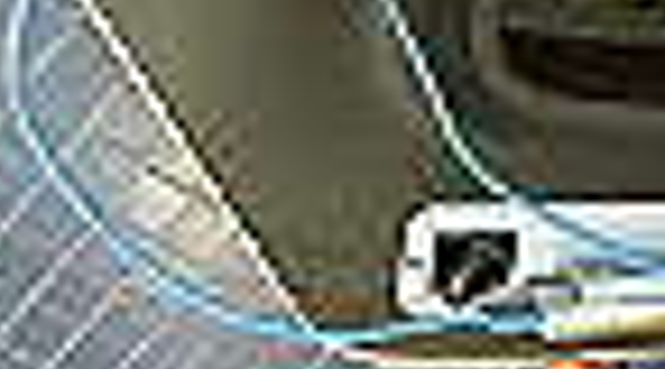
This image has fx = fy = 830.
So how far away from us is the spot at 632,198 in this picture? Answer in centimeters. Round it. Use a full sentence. Looking through the camera, the spot at 632,198 is about 37 centimeters away.
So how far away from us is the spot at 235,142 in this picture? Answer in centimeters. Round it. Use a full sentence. Looking through the camera, the spot at 235,142 is about 32 centimeters away.
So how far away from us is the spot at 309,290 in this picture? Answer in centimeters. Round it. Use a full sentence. Looking through the camera, the spot at 309,290 is about 35 centimeters away.
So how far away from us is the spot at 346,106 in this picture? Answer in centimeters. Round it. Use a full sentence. Looking through the camera, the spot at 346,106 is about 33 centimeters away.
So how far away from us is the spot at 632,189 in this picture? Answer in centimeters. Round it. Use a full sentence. Looking through the camera, the spot at 632,189 is about 37 centimeters away.
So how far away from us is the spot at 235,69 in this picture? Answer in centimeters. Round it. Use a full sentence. Looking through the camera, the spot at 235,69 is about 31 centimeters away.
